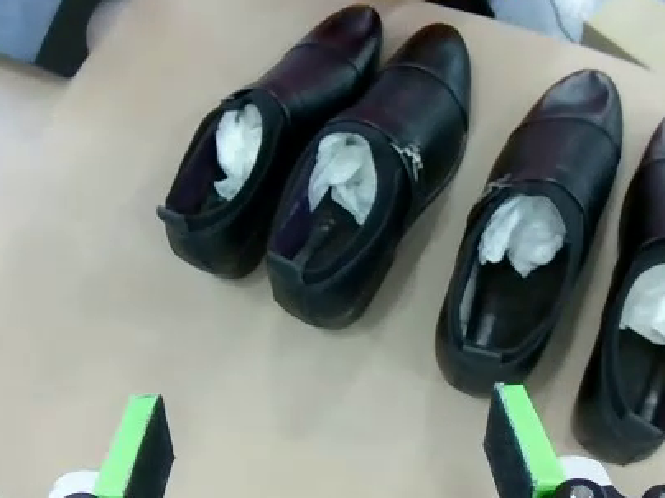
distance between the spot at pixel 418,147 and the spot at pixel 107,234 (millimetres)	297
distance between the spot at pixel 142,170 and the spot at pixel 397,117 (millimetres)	260
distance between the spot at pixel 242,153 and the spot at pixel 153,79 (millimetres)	215
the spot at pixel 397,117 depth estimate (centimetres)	41
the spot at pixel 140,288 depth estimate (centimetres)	50
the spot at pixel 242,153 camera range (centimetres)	43
